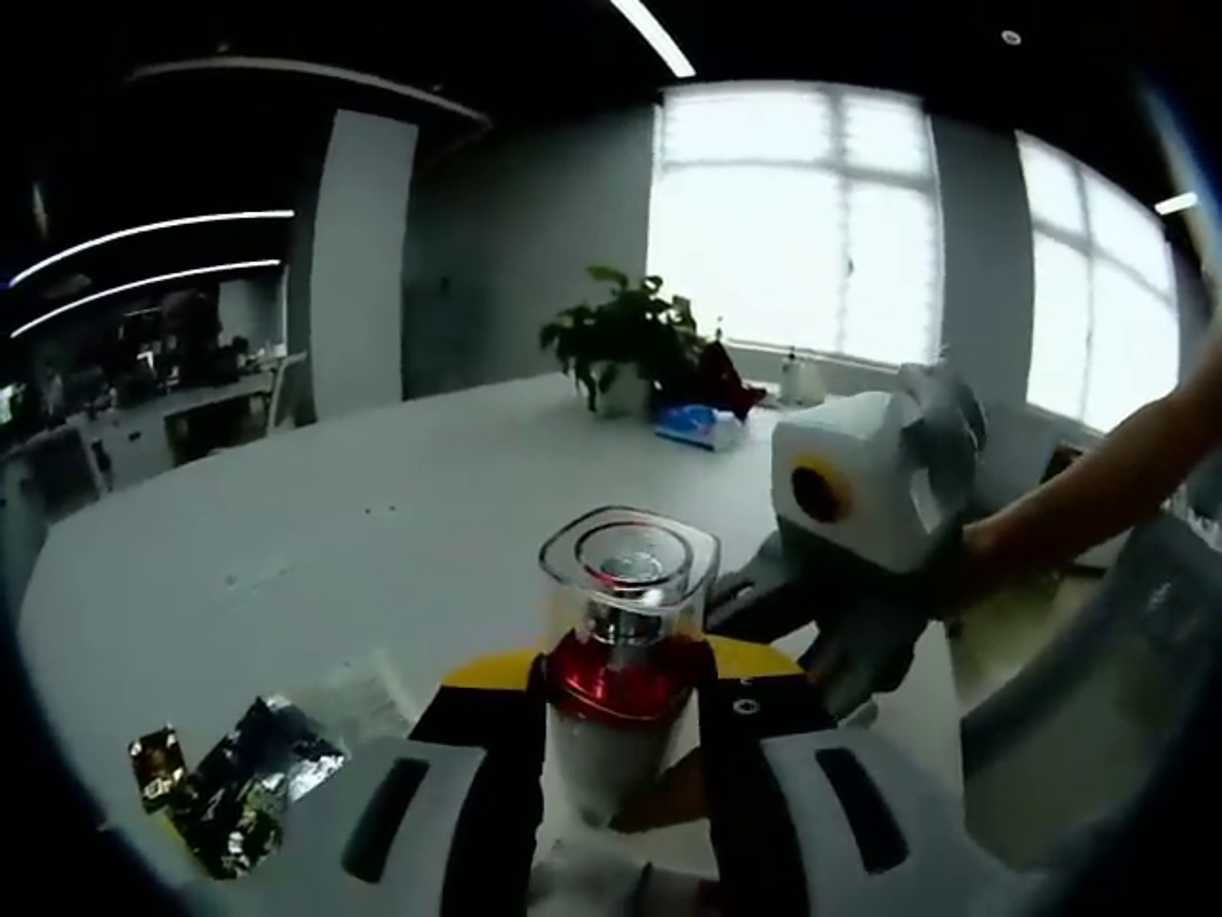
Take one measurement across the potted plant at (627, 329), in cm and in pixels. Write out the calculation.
Physical span: about 27.2 cm
Edges: (572, 374), (668, 298)
Span in pixels = sqrt((668 - 572)^2 + (374 - 298)^2) = 122 px
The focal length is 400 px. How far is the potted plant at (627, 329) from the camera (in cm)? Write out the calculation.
Distance = focal length * physical span / span in pixels = 400 * 27.2 / 122 = 89.2 cm
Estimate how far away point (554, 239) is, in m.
2.47
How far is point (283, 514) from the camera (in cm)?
37.7
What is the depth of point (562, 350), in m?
0.91
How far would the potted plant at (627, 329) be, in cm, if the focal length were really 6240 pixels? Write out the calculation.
Distance = focal length * physical span / span in pixels = 6240 * 27.2 / 122 = 1391.2 cm
